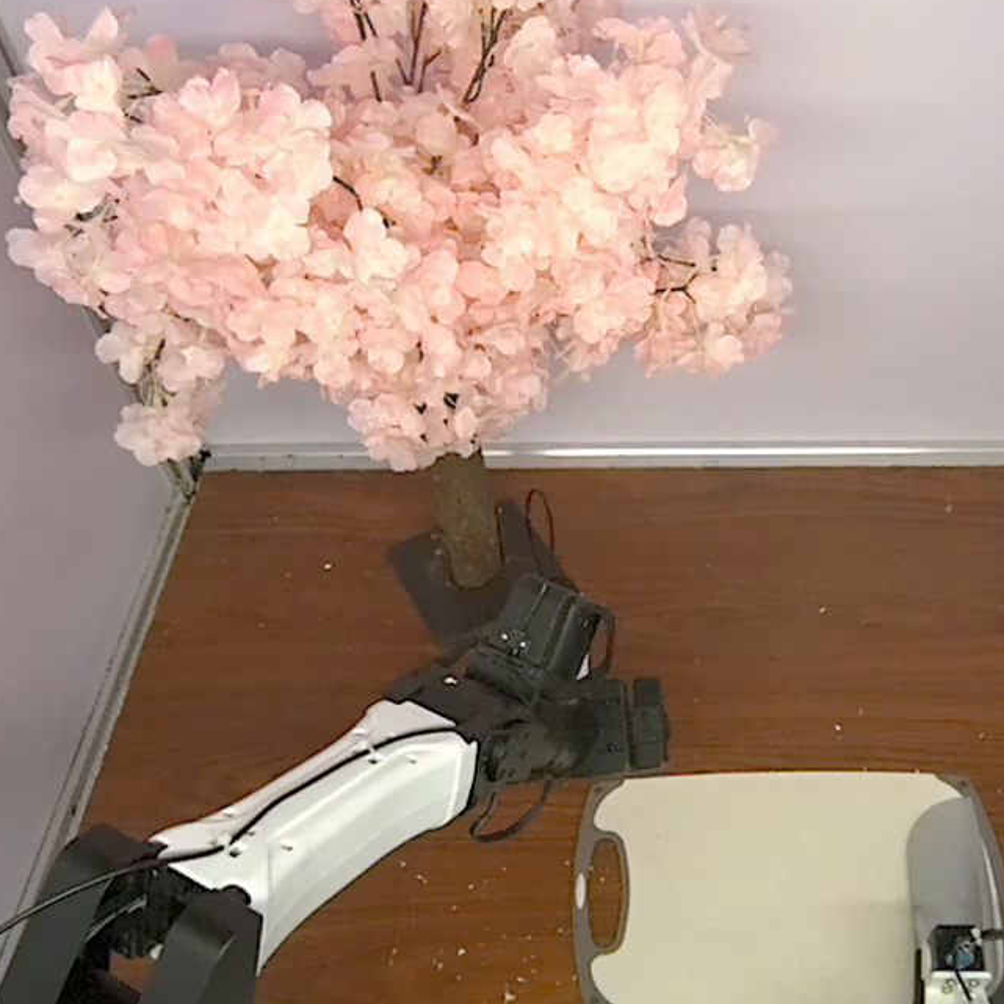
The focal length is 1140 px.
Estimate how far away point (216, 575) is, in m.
1.154
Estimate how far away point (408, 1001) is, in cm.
87.4
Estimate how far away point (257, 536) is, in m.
1.206
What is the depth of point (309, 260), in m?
0.666
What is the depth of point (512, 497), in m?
1.217
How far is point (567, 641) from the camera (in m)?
0.722
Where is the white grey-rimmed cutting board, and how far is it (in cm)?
(762, 899), 91.8 cm
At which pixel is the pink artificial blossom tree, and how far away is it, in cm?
(412, 204), 73.6 cm
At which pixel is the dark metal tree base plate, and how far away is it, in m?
(458, 613), 1.106 m
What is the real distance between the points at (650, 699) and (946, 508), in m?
0.502
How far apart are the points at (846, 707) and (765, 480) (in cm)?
29.5
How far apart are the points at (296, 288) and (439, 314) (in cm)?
9.0
